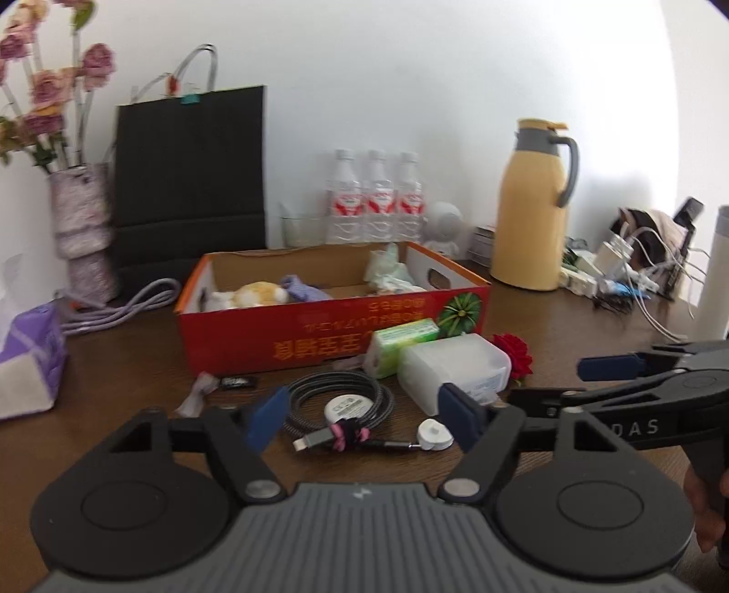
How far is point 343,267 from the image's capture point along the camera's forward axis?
0.542 meters

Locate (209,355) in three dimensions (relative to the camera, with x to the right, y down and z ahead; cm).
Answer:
(-14.6, 4.7, 29.8)

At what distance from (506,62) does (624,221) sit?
0.539 m

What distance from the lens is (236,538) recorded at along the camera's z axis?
43mm

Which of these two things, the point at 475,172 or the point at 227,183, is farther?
the point at 475,172

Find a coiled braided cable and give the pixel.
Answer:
(337,392)

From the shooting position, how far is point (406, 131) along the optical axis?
0.612 m

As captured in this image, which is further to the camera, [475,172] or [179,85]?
[475,172]

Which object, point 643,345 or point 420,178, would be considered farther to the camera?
point 420,178

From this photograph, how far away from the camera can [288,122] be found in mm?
544

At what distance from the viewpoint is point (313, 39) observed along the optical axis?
48.9cm

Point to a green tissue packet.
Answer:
[400, 337]

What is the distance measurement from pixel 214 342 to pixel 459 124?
643 millimetres

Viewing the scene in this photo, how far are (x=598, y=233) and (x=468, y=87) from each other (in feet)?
2.049

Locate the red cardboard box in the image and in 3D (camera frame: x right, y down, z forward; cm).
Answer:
[319,337], at (-4.2, 3.1, 32.5)

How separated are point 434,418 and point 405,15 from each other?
0.730 m

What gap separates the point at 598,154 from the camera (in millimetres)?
772

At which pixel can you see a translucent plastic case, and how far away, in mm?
(455, 365), 270 mm

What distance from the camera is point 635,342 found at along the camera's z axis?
1.252 feet

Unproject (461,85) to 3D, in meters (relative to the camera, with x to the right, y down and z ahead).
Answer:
(0.212, -0.474, 0.603)

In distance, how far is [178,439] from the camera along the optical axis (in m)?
0.084
